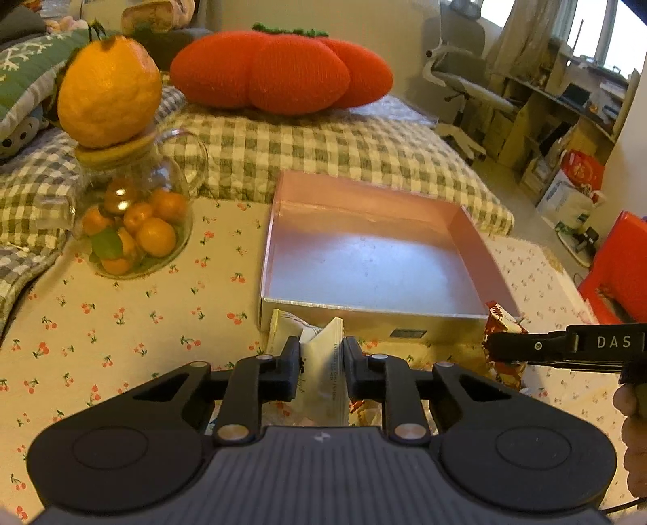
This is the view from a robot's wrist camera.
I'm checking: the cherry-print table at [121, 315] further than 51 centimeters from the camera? no
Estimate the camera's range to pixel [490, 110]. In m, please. 1.827
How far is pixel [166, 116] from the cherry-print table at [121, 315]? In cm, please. 43.4
